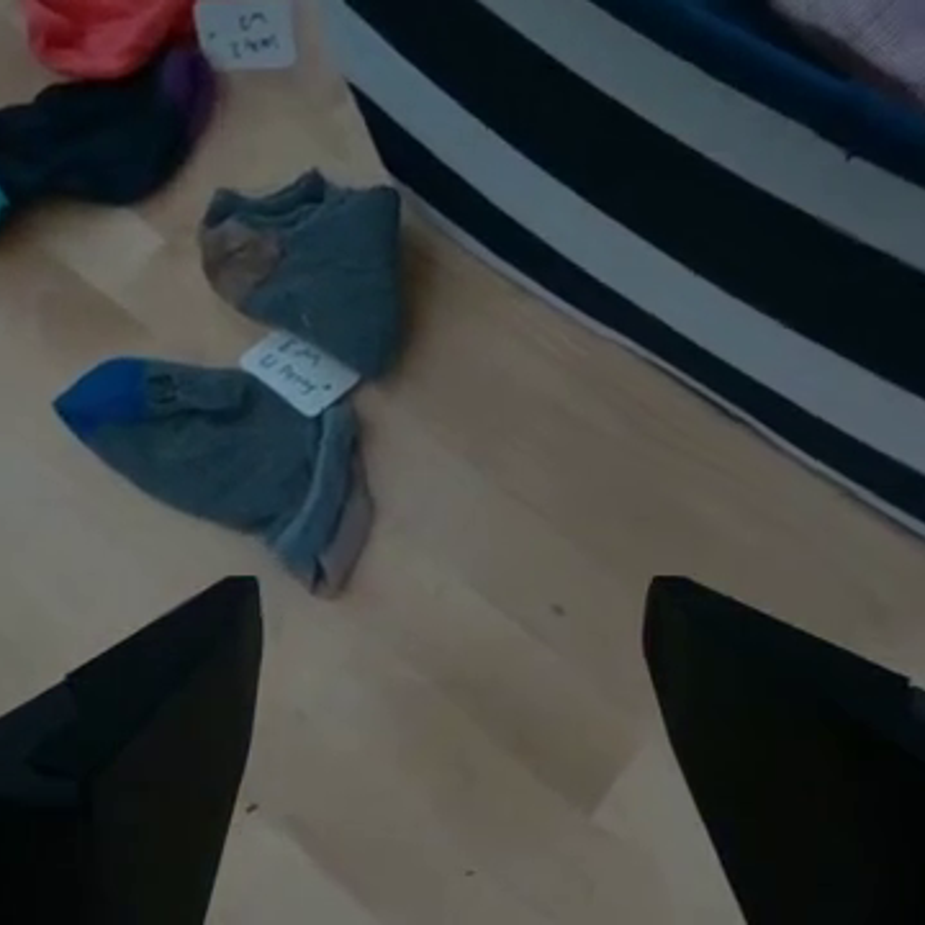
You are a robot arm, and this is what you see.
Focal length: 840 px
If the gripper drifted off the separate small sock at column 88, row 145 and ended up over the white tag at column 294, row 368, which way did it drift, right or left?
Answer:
right
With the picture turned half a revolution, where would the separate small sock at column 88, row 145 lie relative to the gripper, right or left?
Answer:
right
